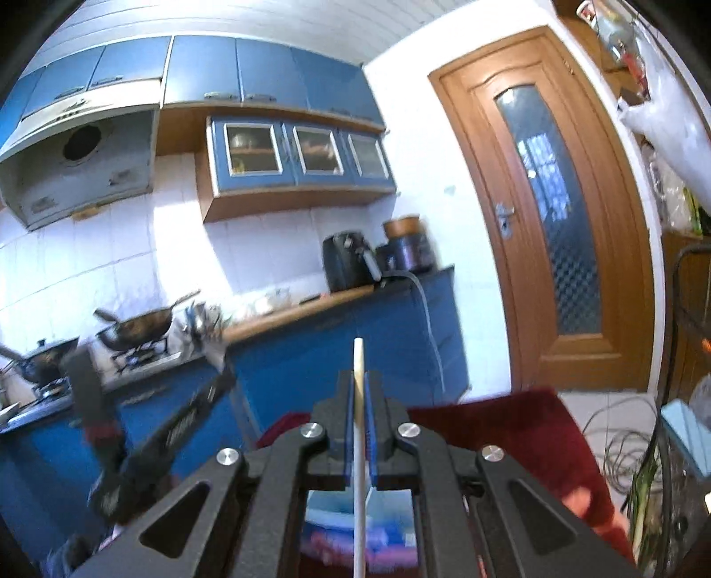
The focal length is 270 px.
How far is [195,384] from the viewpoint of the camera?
632mm

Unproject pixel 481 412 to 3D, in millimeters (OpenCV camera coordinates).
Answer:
(216, 179, 412)

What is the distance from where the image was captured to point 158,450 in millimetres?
113

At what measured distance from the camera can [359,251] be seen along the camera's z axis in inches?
50.49

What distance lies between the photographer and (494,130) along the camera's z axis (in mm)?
1038

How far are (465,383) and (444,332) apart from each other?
425 mm

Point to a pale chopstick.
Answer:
(359,400)

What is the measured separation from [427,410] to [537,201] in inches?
45.48

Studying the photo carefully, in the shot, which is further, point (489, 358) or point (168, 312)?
point (489, 358)

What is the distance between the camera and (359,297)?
0.996 meters

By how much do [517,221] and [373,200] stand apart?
0.930 metres

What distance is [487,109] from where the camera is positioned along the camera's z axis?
1010 millimetres

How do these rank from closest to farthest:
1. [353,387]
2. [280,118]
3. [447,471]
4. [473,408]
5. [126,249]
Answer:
[447,471] → [353,387] → [473,408] → [126,249] → [280,118]

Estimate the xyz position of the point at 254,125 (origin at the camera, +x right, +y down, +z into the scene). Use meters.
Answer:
(-0.463, -0.837, 0.978)

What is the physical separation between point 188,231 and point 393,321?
3.401 ft

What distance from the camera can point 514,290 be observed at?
1.237m

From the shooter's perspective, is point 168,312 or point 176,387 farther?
point 168,312

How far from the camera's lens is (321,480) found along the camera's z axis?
67 millimetres
